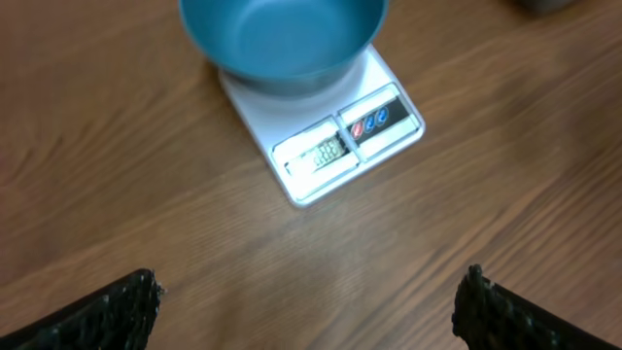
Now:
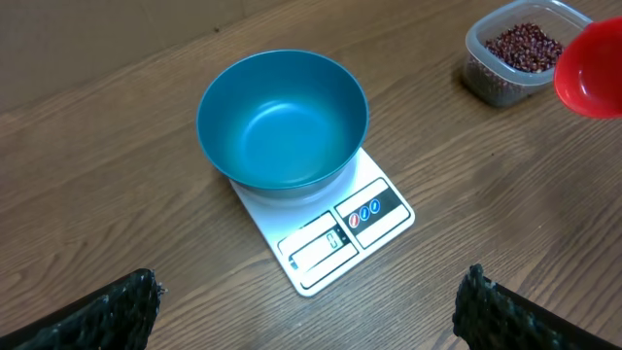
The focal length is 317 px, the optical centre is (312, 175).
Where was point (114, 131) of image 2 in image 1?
[85, 14]
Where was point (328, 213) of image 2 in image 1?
[331, 118]
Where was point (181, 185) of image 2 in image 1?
[165, 81]
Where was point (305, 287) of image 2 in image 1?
[300, 197]
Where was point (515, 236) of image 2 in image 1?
[529, 158]
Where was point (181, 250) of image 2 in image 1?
[167, 151]
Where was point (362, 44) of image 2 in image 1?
out of view
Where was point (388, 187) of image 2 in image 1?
[399, 93]
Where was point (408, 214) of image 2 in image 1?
[417, 126]
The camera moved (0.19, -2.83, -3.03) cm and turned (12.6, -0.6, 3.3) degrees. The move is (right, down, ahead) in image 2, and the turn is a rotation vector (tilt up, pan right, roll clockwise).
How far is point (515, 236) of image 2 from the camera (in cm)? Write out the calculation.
Same point in image 1: (529, 158)
Lens distortion: small
With the camera's turn undone = (529, 158) rotated by (-12.6, 0.6, -3.3) degrees = (536, 215)
Shift in x = 536 − 515 = 21 px
Pixels from centre = 536 − 312 = 224 px
Depth = (focal length × move right − pixels from centre × move ahead) ÷ shift = (317 × 0.19 − 224 × (-3.03)) ÷ 21 = (60.23 − (-678.72)) ÷ 21 = 738.95 ÷ 21 = 35.2 cm
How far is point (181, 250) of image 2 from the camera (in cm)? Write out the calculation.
Same point in image 1: (167, 151)
Lens distortion: small
With the camera's turn undone = (167, 151) rotated by (-12.6, 0.6, -3.3) degrees = (170, 229)
Shift in y = 229 − 250 = -21 px
Pixels from centre = 229 − 175 = 54 px
Depth = (focal length × move down − pixels from centre × move ahead) ÷ shift = (317 × (-2.83) − 54 × (-3.03)) ÷ (-21) = (-897.11 − (-163.62)) ÷ (-21) = -733.49 ÷ (-21) = 34.9 cm
